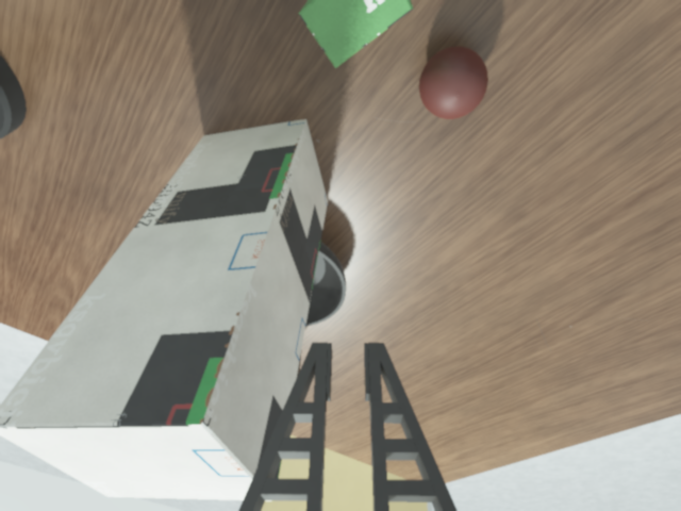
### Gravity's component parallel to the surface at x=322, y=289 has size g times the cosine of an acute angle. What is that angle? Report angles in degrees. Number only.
54

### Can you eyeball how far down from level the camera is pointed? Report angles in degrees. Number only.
48

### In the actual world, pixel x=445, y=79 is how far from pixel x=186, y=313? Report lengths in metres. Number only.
0.194

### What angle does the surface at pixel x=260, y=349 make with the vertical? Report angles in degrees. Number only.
0

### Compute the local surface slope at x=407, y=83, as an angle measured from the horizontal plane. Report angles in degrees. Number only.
0

